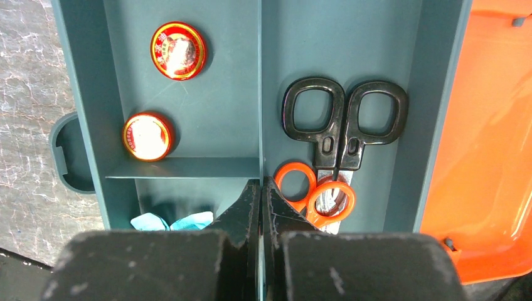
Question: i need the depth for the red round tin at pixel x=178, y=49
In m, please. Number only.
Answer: 0.123

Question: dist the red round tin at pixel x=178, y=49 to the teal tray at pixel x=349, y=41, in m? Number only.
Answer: 0.081

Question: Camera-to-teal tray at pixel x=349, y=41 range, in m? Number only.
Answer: 0.131

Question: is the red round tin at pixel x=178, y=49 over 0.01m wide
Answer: Yes.

